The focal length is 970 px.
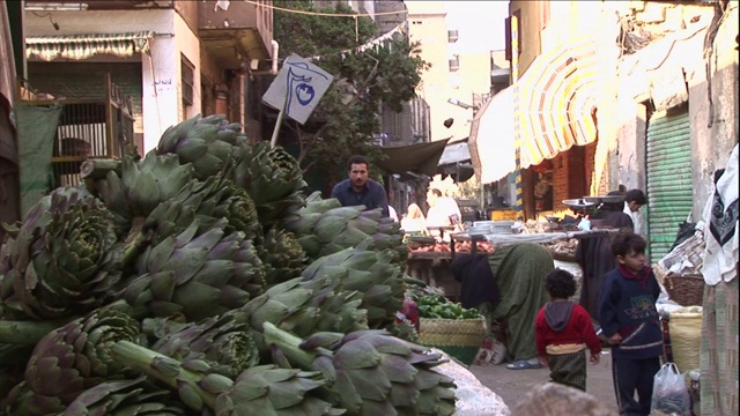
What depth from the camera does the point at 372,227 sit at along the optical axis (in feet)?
8.53

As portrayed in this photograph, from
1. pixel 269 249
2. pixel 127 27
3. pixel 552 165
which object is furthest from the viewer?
pixel 552 165

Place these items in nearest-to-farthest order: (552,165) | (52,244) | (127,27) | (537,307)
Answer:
(52,244) < (537,307) < (127,27) < (552,165)

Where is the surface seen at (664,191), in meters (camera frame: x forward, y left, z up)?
(11.84, -3.60, 0.21)

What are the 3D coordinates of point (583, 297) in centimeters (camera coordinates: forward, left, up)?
(1031, -227, -95)

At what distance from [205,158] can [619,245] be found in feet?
13.7

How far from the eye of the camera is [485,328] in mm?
7457

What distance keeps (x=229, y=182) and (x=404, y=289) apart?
52 cm

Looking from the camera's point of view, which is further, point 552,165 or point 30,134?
point 552,165

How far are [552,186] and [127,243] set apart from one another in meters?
19.9

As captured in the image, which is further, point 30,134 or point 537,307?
point 537,307

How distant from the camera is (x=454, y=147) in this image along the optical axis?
28.2 metres

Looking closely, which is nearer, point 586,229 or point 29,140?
point 29,140

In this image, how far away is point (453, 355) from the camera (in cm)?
718

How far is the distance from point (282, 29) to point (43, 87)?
12.6 metres

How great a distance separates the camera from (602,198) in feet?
36.3

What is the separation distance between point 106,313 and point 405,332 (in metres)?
0.77

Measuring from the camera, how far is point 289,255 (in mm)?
2254

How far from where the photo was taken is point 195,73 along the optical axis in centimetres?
1459

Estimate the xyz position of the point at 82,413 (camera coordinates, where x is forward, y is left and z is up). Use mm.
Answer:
(1664, 494, -353)

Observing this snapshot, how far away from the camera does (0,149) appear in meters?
5.34

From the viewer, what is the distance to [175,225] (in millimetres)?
2074

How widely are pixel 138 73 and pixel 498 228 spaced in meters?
5.44
